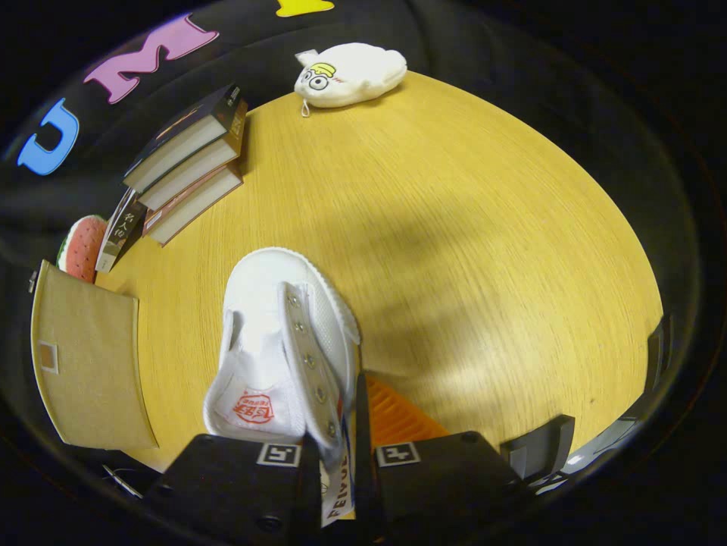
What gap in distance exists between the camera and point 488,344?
15.1 cm

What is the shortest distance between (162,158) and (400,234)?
288 millimetres

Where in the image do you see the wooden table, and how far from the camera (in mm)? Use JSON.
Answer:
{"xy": [453, 227], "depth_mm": 190}

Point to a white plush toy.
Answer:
(347, 73)

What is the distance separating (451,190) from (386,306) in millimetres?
132

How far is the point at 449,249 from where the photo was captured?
0.604ft

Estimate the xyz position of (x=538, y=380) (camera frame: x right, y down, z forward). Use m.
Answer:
(0.130, 0.085, 0.130)

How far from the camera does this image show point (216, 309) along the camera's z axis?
207 millimetres

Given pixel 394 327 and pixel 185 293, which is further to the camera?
pixel 185 293

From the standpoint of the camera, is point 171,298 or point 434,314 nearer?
point 434,314

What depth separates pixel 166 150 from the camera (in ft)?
0.60

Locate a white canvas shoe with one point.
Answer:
(279, 341)

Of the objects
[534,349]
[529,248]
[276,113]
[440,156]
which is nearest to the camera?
[534,349]

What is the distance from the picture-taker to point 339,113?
297 millimetres

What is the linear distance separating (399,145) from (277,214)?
15.9 cm

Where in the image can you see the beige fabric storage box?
[86, 357]

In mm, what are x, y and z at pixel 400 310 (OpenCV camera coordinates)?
(27, 31, 176)

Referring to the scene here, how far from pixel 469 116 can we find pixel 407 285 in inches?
10.99

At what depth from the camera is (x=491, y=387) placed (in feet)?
0.45

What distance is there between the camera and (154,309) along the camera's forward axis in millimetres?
238

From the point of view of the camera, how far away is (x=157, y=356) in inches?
8.31
